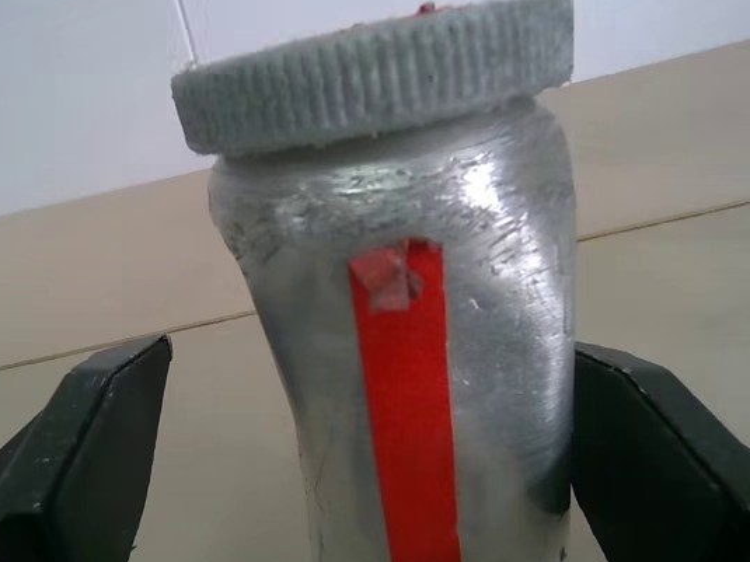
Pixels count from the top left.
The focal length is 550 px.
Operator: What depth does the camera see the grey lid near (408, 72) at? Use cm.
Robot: 5.6 cm
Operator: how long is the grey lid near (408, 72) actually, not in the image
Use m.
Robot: 0.044 m
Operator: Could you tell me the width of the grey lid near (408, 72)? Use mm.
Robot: 11 mm
